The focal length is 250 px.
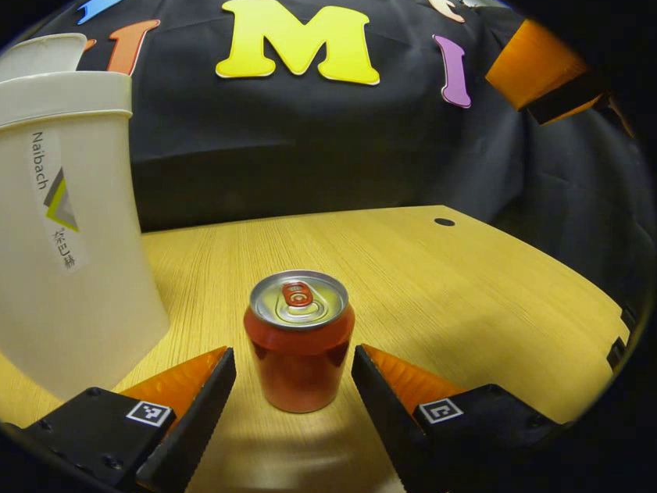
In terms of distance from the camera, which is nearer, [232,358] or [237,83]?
[232,358]

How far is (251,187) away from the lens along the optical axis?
1.567 feet

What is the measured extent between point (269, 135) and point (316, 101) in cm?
12.4

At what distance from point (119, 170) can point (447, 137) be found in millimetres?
684

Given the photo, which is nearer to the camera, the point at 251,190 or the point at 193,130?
the point at 193,130

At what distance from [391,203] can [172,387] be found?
0.634m

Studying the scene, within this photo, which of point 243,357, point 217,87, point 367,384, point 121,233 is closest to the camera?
point 367,384

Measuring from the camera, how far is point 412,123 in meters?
0.512

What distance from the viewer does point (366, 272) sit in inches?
13.80

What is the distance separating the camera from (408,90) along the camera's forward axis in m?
0.466

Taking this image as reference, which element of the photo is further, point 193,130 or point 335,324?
point 193,130

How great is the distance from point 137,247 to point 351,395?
23.2 cm

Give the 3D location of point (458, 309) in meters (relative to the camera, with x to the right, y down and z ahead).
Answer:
(0.159, 0.083, 0.263)

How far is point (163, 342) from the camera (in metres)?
0.199

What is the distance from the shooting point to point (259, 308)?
4.66 inches

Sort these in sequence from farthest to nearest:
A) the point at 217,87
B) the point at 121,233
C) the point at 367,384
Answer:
the point at 217,87 > the point at 121,233 > the point at 367,384

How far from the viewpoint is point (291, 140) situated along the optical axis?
44.6 centimetres

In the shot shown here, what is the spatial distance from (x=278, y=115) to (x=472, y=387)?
0.537m

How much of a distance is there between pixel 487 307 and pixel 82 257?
1.342 ft

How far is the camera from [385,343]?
0.224m

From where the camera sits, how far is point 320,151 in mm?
483

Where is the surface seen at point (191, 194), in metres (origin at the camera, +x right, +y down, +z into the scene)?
(-0.269, -0.120, 0.435)

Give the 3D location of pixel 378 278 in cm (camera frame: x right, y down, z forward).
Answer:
(6.9, 4.9, 33.4)
